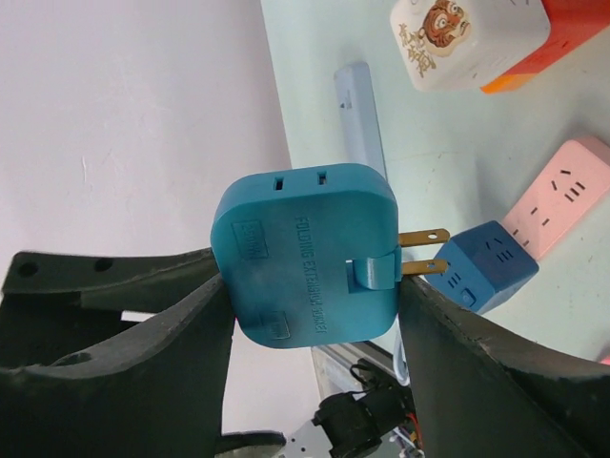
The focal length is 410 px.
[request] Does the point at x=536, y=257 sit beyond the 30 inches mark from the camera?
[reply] no
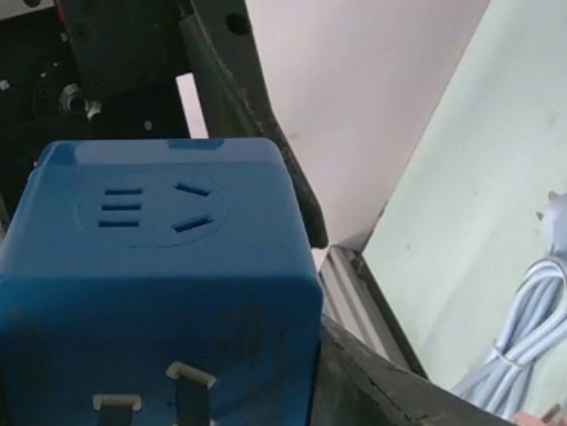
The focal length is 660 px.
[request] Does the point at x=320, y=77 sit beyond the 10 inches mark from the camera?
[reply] yes
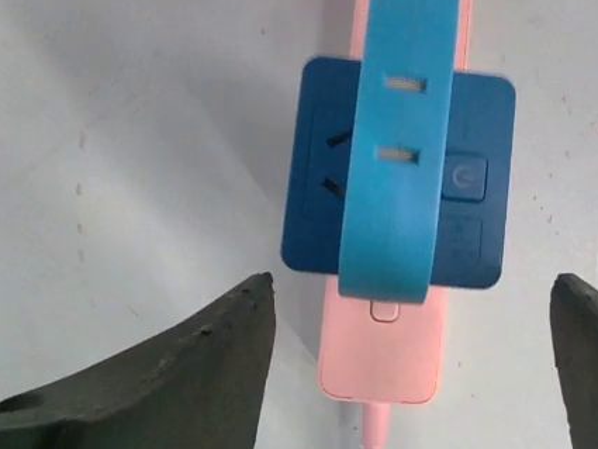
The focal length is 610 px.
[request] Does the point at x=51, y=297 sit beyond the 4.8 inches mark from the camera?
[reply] yes
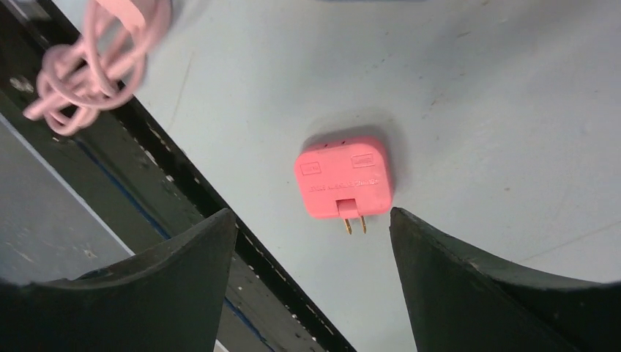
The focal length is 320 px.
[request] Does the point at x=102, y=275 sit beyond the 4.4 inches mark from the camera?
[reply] no
